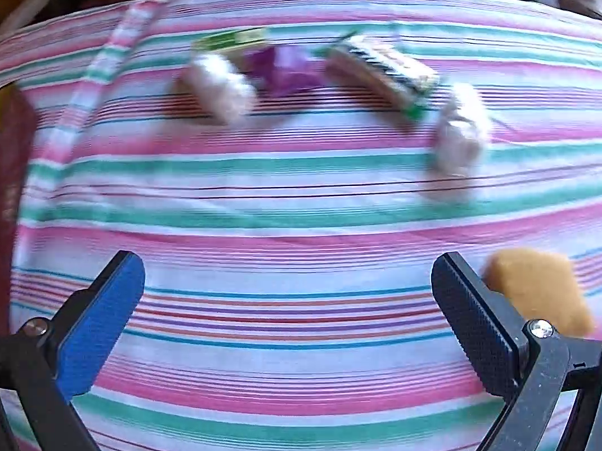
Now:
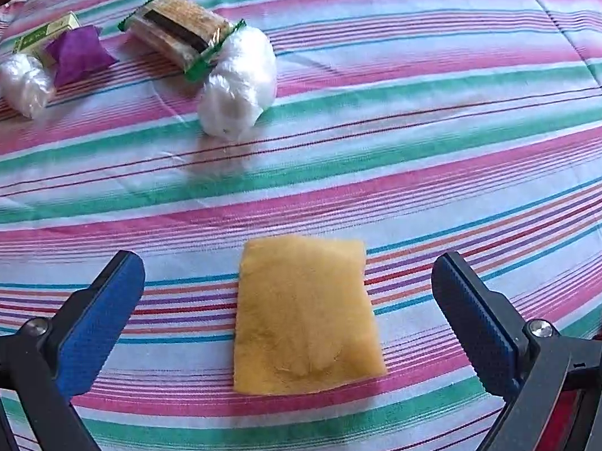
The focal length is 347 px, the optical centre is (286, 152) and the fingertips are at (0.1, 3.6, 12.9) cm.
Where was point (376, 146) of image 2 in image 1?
[552, 190]
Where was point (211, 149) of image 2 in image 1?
[440, 180]
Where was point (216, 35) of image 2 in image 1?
[423, 82]
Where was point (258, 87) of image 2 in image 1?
[483, 135]
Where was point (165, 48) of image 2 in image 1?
[379, 85]
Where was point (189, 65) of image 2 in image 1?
[408, 105]
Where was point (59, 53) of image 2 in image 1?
[270, 65]
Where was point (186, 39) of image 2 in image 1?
[402, 81]
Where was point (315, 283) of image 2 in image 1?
[548, 284]
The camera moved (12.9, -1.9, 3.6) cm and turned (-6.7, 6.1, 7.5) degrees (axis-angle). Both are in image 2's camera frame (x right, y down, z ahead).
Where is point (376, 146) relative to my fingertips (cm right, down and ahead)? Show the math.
Same point in image 1: (552, 190)
Lens distortion: too large to triangulate
Estimated depth ≈ 19.8 cm
Right of the camera ≈ 5.3 cm
Down from the camera ≈ -0.3 cm
Offset = (right, down, depth) - fingertips = (5.3, -0.3, 19.8) - (0.1, 3.6, 12.9) = (5.2, -3.9, 6.9) cm
Between the fingers? no
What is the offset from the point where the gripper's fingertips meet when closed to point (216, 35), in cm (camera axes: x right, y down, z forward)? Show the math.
Same point in image 1: (423, 82)
Lens distortion: too large to triangulate
Estimated depth ≈ 23.6 cm
Right of the camera ≈ -5.1 cm
Down from the camera ≈ -8.4 cm
Offset = (right, down, depth) - fingertips = (-5.1, -8.4, 23.6) - (0.1, 3.6, 12.9) = (-5.2, -12.0, 10.7) cm
Between the fingers? no
